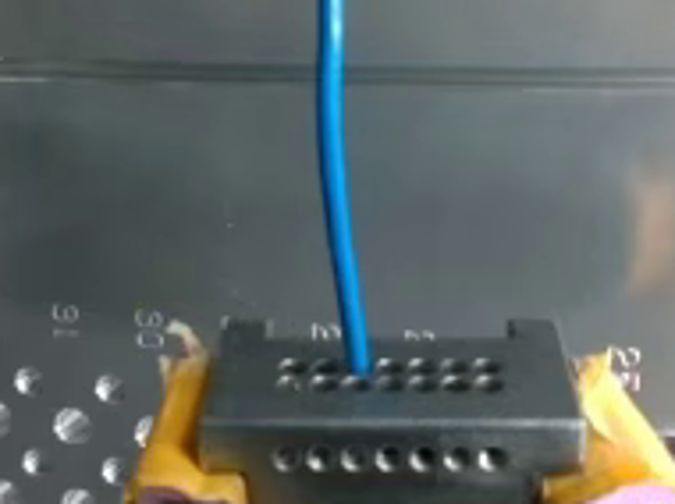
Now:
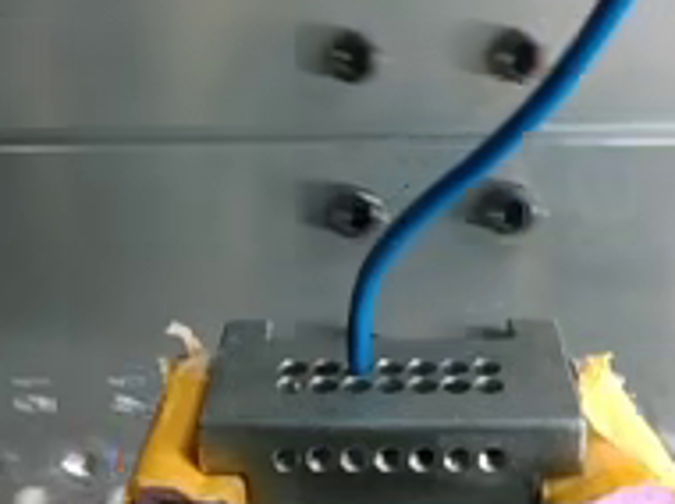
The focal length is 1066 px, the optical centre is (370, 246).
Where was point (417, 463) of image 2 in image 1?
moved
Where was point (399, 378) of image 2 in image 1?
on the gripper
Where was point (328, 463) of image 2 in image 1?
moved
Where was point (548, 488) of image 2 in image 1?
moved
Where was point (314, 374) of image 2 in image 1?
on the gripper
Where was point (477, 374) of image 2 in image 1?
on the gripper
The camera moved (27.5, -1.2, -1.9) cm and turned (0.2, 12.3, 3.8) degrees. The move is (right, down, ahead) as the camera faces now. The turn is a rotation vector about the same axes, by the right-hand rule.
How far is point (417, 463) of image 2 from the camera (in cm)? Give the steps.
Same point in image 1: it moved, so can't triangulate
Estimated depth ~ 11.2 cm
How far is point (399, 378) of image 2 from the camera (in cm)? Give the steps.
Same point in image 1: it moves with the camera, so can't triangulate
Estimated depth ~ 11.8 cm
